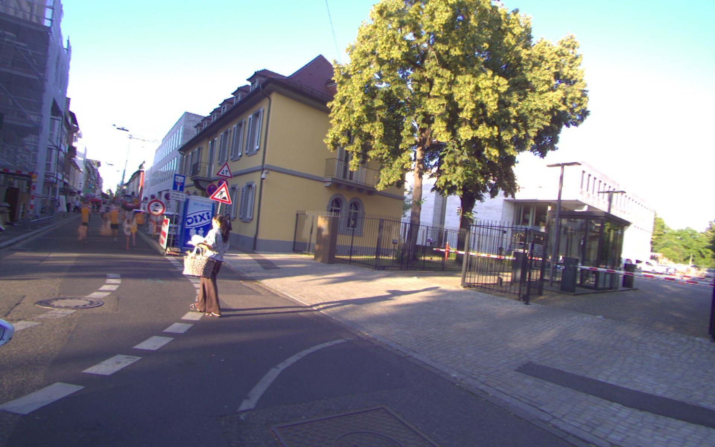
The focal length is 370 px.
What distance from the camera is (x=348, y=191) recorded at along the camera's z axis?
2175cm

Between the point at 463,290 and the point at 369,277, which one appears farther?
the point at 369,277

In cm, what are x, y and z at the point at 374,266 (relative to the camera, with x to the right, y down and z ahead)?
(64, 129, 1492)

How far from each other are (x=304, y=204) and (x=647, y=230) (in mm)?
80898

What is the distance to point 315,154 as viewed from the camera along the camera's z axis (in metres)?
19.9

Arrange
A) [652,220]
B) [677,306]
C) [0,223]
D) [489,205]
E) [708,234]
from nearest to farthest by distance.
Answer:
[677,306], [0,223], [708,234], [489,205], [652,220]

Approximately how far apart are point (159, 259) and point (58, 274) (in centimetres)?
505

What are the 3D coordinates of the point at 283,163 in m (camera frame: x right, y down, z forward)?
(-3.79, -3.39, 18.55)

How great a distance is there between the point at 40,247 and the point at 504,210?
171 feet

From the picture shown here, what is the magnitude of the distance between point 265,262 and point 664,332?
472 inches

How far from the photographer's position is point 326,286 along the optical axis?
10.2m

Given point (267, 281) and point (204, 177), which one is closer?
point (267, 281)

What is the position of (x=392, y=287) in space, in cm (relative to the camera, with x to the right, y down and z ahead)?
(97, 154, 1080)

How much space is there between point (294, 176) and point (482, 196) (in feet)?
36.8

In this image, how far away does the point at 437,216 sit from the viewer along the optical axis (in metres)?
63.0

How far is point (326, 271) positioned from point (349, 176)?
9.94m

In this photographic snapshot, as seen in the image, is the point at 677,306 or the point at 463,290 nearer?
the point at 463,290

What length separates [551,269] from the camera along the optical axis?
14.1 meters

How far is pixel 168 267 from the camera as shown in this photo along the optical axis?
10.6 meters

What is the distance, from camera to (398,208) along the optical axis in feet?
82.6

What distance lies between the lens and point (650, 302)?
13550 mm

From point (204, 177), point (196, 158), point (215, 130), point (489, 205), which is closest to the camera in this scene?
point (215, 130)

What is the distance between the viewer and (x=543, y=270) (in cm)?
1156
